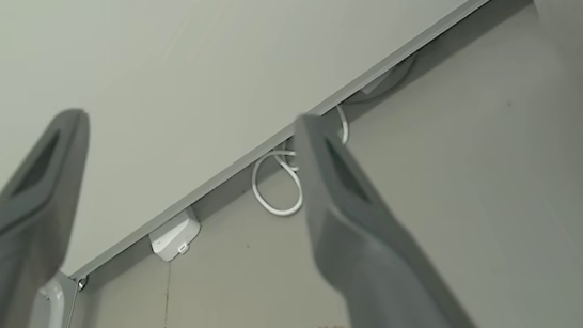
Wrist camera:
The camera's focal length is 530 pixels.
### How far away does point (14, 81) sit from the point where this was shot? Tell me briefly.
I'd say 0.690 m.

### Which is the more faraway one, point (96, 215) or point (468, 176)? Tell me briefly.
Farther: point (96, 215)

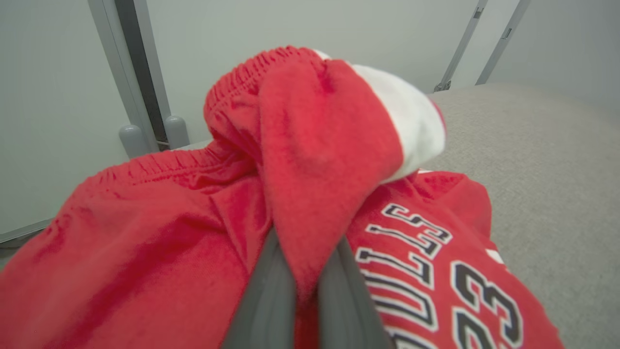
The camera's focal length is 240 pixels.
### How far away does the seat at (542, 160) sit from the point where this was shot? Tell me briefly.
I'd say 0.253 m.

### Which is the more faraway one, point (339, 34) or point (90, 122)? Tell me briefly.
Farther: point (339, 34)

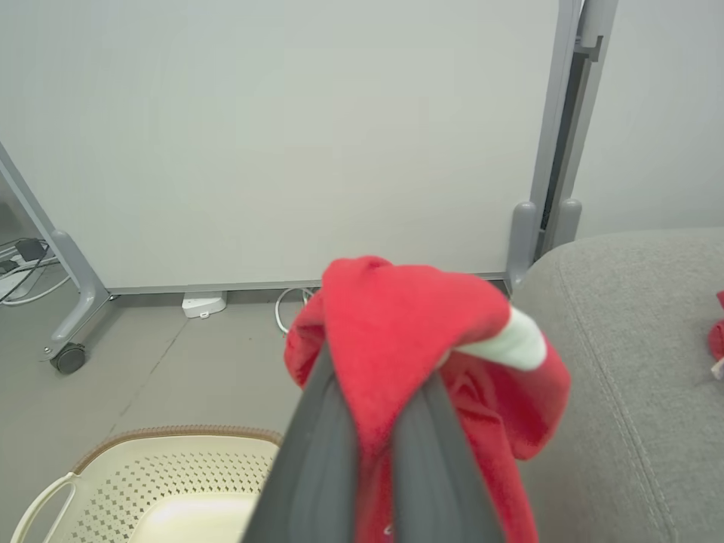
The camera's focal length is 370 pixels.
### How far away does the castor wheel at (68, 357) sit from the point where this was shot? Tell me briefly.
I'd say 0.776 m.

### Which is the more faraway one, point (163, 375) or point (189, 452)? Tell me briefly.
Farther: point (163, 375)

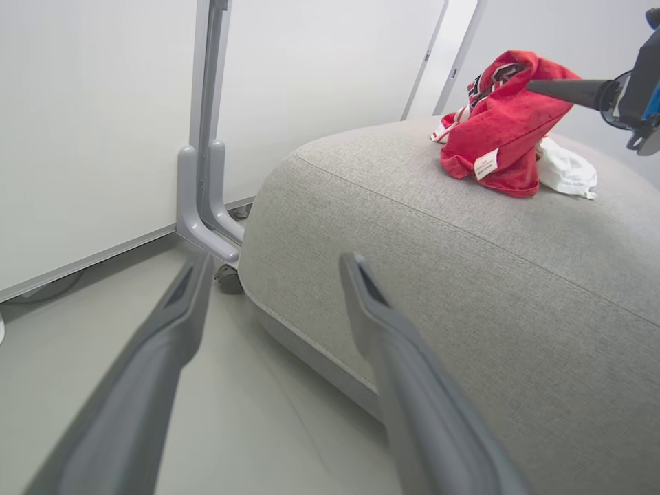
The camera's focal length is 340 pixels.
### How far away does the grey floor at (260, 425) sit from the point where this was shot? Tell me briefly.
I'd say 0.462 m.

